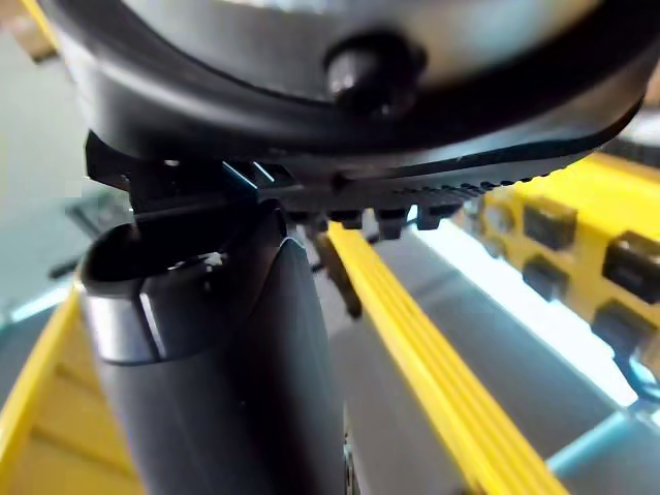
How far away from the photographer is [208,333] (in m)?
0.056

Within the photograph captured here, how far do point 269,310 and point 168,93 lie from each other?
0.141 ft

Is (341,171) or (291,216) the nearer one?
(341,171)

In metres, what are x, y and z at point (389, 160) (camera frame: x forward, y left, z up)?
(0.062, -0.012, 0.017)

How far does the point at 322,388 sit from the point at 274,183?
0.177 ft

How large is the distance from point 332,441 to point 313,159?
7.1cm

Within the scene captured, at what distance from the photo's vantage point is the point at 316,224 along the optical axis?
10.6 centimetres

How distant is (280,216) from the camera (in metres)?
0.077

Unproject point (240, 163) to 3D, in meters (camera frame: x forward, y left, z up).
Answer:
(0.067, 0.019, 0.018)

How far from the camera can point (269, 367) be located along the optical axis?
64mm

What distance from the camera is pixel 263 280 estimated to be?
0.066 m

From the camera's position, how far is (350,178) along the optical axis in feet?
0.237

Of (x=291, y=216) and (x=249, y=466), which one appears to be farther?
(x=291, y=216)

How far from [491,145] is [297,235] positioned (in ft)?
0.178

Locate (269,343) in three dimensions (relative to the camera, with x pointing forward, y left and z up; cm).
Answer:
(6.5, 1.3, -2.0)

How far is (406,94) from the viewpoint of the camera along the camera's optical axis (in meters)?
0.054

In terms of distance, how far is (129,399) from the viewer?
5.9cm

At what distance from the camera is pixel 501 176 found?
0.253 feet

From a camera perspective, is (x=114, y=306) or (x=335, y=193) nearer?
(x=114, y=306)

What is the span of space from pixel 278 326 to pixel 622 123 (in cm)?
8.4
